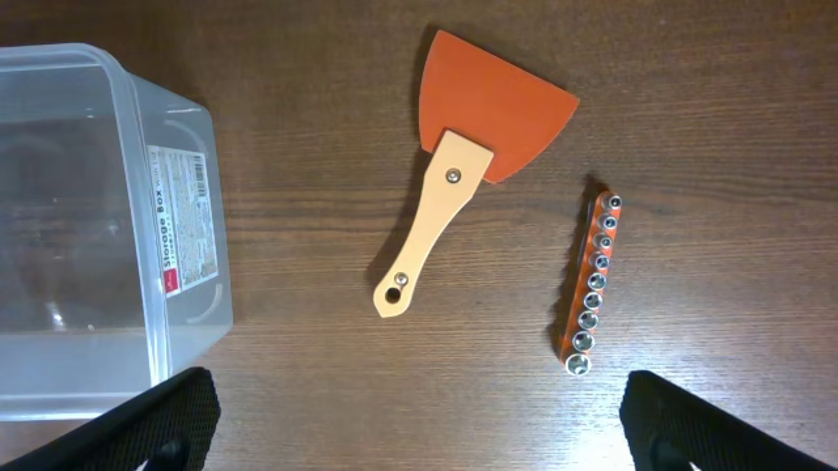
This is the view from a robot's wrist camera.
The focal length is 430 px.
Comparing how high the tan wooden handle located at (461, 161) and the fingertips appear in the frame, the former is higher.
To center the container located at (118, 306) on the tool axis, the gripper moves 226 millimetres left and 111 millimetres down.
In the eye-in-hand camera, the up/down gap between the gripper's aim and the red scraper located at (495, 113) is 29 millimetres up.
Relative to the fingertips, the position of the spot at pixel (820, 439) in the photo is lower.
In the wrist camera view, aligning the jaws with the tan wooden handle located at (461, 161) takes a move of 28 millimetres right and 1 millimetre up.
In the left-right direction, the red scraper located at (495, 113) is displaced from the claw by 49 millimetres right.
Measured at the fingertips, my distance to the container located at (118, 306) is 318 millimetres.
